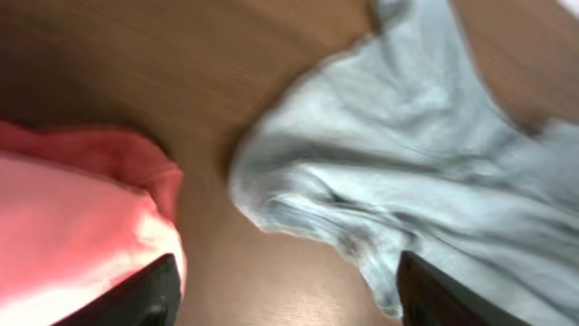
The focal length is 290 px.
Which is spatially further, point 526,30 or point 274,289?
point 526,30

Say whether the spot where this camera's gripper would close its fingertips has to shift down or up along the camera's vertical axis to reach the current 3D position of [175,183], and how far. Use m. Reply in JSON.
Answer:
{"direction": "up", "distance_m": 0.020}

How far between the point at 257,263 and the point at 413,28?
9.38 inches

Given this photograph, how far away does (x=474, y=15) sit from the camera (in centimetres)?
26.9

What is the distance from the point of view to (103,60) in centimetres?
18.9

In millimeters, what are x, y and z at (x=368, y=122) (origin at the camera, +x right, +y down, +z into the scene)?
(68, -35, 253)

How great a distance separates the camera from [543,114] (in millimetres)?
316

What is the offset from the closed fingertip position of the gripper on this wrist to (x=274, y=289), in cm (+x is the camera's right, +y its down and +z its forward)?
(-1.2, 7.4, 15.5)

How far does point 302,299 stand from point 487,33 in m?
0.302

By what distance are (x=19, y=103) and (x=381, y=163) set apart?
10.34 inches

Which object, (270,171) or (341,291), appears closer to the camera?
(270,171)

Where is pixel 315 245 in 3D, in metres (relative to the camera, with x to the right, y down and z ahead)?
(0.022, 0.072, 0.256)

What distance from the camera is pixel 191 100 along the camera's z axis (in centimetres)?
20.8

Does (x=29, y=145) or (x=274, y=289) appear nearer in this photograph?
(x=29, y=145)

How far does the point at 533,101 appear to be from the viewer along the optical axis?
308 mm

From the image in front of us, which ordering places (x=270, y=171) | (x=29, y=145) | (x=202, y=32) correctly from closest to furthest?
(x=29, y=145) → (x=202, y=32) → (x=270, y=171)

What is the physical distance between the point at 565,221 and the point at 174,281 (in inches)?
17.13

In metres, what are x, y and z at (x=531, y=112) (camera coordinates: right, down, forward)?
(0.257, -0.054, 0.310)

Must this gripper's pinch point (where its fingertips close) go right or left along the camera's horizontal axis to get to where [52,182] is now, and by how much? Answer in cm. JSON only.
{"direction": "left", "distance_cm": 9.8}

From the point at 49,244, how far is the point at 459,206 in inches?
12.53

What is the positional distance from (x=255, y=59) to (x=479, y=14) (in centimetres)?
21.8

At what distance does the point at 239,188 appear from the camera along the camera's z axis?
228mm

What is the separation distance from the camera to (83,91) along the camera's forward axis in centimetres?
18.8

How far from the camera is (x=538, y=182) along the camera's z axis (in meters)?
0.321

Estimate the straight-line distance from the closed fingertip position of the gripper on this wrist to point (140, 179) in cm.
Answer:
12.3

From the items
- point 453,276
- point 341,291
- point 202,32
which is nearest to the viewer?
point 202,32

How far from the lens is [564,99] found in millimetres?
322
